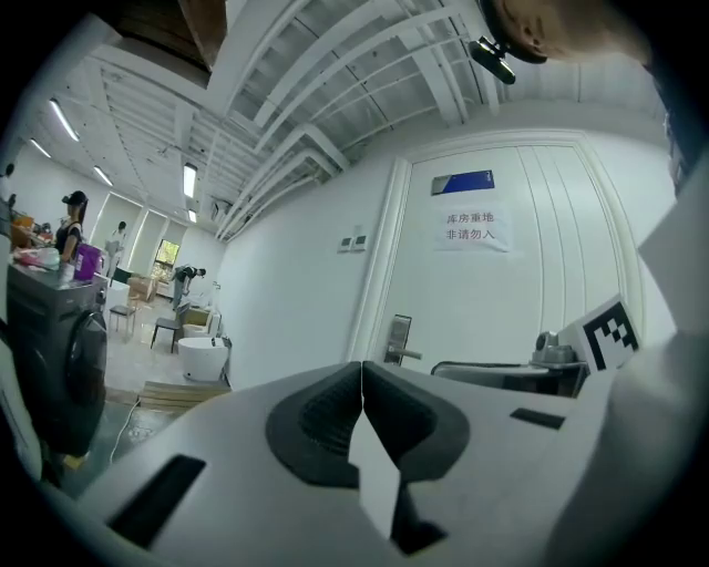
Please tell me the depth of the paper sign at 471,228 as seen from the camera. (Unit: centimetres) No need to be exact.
55
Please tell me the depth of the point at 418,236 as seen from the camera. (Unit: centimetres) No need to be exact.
69
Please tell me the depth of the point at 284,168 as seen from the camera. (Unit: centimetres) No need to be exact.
132
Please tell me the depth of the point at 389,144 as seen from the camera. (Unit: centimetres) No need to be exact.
102
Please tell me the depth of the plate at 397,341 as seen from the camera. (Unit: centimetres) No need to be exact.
61
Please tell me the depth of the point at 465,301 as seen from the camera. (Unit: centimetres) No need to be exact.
51
